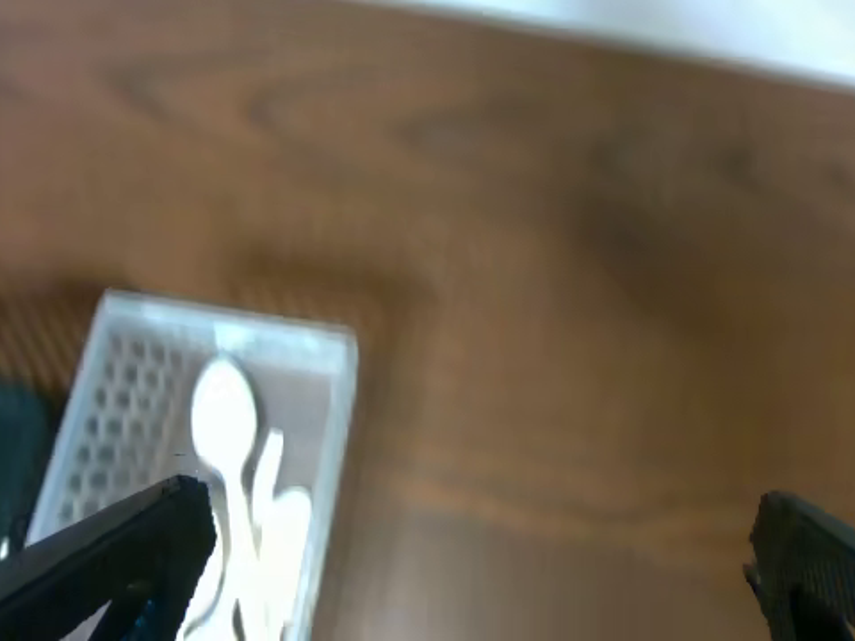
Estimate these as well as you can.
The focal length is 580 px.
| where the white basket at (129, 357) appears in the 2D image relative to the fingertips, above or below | above |
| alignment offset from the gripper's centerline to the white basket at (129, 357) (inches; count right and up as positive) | (-7, -3) |
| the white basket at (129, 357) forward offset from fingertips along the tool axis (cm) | 19 |
